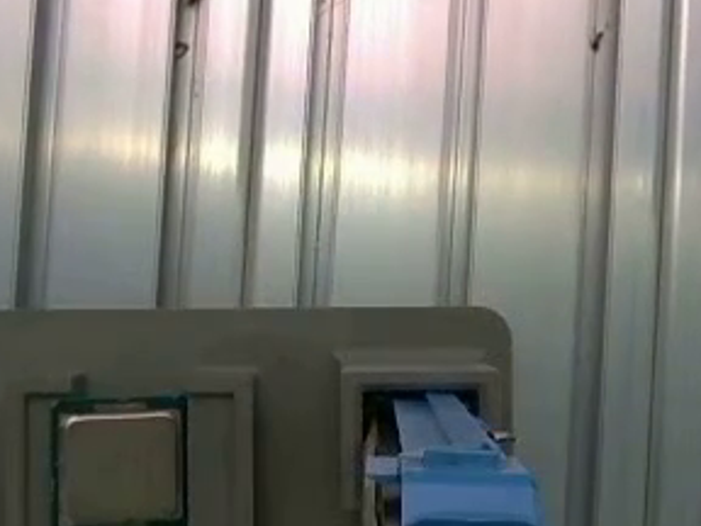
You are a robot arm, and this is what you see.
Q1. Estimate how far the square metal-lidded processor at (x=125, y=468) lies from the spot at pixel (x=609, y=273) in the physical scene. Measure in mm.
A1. 146 millimetres

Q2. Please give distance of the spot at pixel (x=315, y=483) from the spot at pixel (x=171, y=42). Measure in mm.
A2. 132 millimetres

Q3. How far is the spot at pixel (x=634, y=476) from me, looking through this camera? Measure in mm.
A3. 276 millimetres

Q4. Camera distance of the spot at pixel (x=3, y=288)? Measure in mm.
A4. 276 millimetres

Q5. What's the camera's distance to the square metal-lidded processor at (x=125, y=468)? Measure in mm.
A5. 259 millimetres

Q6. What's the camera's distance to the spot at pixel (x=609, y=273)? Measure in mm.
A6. 278 millimetres

